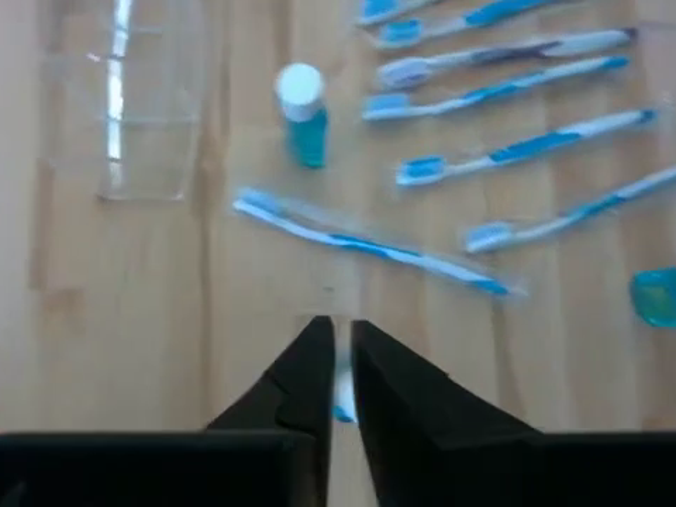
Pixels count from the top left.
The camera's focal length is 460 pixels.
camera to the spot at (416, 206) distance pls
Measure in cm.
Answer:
Roughly 31.5 cm.
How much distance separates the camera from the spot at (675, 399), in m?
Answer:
Roughly 0.315 m.
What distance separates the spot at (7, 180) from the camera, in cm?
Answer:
Roughly 29.2 cm.
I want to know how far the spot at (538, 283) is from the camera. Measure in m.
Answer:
Roughly 0.316 m.
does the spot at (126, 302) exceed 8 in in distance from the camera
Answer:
Yes.
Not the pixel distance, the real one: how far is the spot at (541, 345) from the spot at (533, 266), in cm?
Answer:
Roughly 5.3 cm.
